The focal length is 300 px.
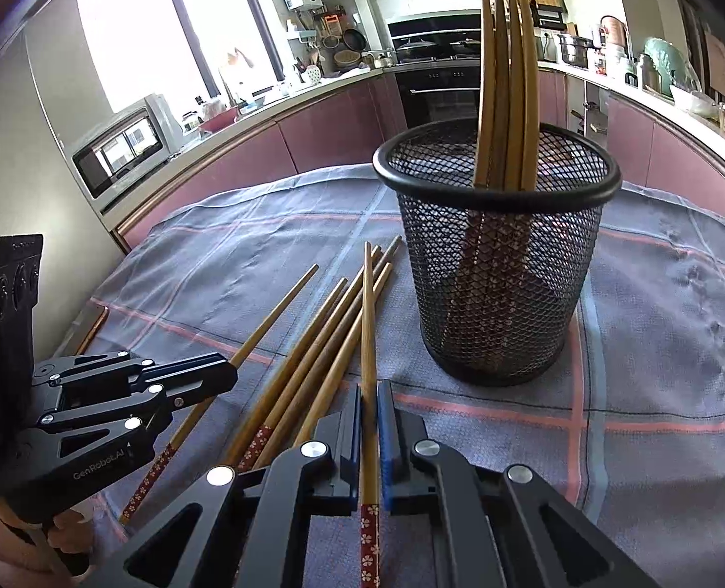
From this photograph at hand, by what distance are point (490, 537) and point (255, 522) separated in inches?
1.98

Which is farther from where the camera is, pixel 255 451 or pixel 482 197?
pixel 255 451

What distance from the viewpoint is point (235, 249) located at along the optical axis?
11.12 inches

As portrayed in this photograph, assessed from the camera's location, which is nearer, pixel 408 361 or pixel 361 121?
pixel 408 361

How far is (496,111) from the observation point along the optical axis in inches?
4.14

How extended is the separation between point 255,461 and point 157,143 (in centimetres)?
99.2

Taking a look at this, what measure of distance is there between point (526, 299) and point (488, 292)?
1.4 centimetres

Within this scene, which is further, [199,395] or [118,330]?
[118,330]

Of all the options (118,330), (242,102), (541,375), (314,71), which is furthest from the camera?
(314,71)

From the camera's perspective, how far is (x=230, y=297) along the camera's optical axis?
0.23 meters

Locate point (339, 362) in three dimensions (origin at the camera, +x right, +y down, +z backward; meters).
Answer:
(-0.012, 0.035, -0.152)

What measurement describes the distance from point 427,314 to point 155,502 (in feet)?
0.62

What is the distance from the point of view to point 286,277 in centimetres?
22.6

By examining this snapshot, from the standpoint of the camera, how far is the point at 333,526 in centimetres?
9.6

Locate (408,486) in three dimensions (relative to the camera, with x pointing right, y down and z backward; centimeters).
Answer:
(1.2, 5.0, -6.6)

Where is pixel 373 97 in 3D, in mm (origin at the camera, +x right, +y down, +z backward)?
(68, -1391, -1782)

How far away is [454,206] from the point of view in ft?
0.23

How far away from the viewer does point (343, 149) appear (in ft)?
4.80

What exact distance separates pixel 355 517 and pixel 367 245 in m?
0.17

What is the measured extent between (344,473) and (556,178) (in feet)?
0.45

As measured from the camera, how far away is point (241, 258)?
267 millimetres

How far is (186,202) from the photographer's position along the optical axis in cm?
69.2

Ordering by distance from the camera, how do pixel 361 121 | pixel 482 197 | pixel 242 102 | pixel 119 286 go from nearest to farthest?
pixel 482 197 < pixel 119 286 < pixel 242 102 < pixel 361 121
